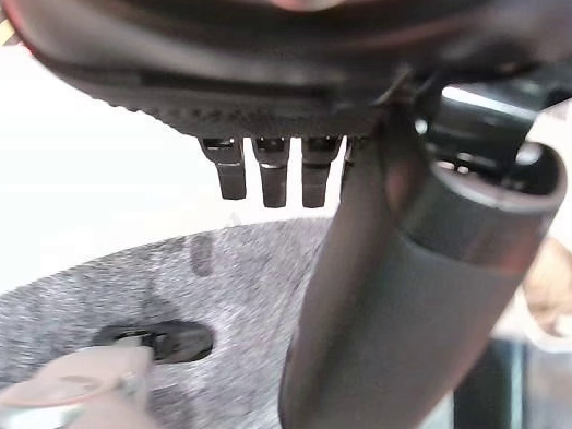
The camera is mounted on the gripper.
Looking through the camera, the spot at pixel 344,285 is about 6.8 cm away.
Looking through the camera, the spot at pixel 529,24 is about 4.4 cm away.
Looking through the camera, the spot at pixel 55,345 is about 50.7 cm away.
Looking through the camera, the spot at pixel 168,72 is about 5.7 cm away.
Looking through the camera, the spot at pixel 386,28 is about 4.8 cm away.
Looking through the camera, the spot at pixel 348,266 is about 6.6 cm away.
